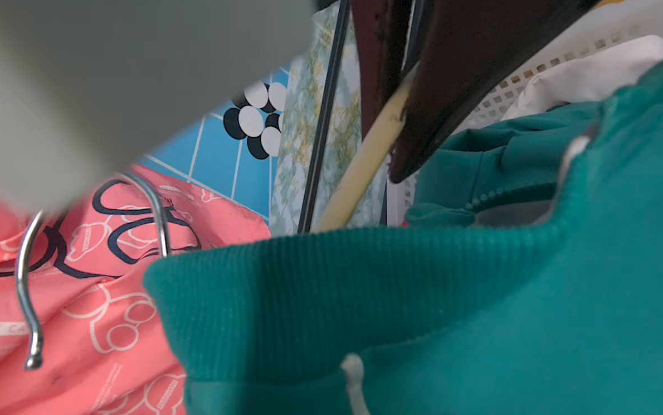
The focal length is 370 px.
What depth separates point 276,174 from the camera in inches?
28.01

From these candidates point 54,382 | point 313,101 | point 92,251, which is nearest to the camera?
point 54,382

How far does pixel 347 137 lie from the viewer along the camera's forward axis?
59.4 cm

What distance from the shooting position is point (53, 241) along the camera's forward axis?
25.3cm

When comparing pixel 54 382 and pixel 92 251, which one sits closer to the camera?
pixel 54 382

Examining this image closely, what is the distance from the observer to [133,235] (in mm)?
280

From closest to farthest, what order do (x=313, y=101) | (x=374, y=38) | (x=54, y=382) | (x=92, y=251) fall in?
(x=374, y=38)
(x=54, y=382)
(x=92, y=251)
(x=313, y=101)

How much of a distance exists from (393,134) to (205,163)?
60.1 cm

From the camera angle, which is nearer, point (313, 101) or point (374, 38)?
point (374, 38)

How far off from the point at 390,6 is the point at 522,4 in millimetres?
29

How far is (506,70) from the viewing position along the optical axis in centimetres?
8.2

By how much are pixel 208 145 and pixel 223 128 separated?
1.82 inches

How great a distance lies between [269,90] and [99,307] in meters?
0.616

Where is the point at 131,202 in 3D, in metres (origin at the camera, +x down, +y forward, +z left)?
(-0.004, 0.302, 0.165)

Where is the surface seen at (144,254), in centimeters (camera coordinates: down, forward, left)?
(3.3, 27.1, 14.0)

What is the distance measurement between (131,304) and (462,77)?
0.241m

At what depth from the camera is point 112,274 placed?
25.2cm

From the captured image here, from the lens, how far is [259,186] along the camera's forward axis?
0.727m

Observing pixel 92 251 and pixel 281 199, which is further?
pixel 281 199

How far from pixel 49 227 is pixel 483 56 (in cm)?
29.6

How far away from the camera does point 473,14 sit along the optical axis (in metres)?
0.075

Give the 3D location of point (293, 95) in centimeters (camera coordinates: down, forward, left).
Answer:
(-20.0, 73.1, 7.4)

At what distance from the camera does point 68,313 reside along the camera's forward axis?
221 mm
